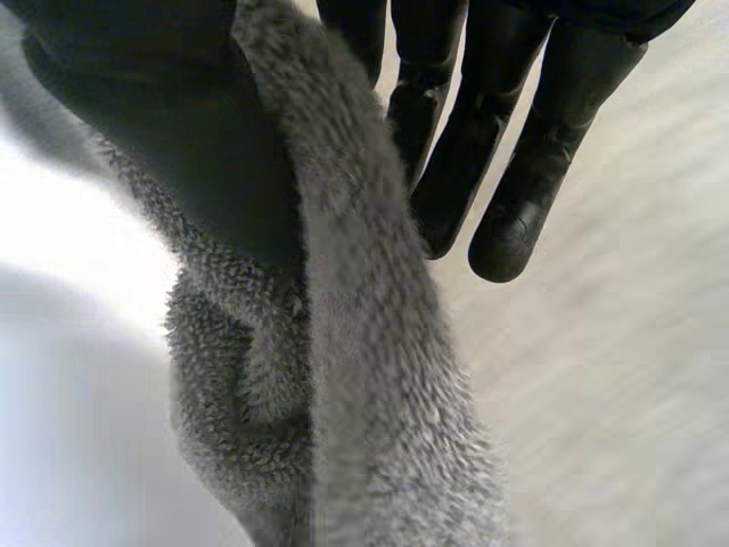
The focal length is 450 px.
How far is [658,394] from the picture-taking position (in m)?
0.50

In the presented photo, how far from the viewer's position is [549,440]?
0.52 meters

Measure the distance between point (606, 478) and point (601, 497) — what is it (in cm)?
2.1

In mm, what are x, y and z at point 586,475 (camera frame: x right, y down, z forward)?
(254, 232, 500)

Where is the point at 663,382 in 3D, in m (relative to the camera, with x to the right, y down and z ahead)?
(0.342, 0.127, 0.502)

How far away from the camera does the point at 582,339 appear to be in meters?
0.53

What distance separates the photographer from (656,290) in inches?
20.48

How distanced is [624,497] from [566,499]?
0.06 m

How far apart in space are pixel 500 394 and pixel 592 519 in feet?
0.52

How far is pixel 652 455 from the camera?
1.605 ft

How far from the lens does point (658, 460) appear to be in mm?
486

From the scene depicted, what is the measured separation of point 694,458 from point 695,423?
1.45 inches

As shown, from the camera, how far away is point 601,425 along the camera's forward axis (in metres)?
0.51

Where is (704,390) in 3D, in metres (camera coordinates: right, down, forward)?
(0.380, 0.133, 0.491)

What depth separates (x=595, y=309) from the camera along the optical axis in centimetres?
53.1

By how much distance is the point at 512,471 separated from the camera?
52.2 cm
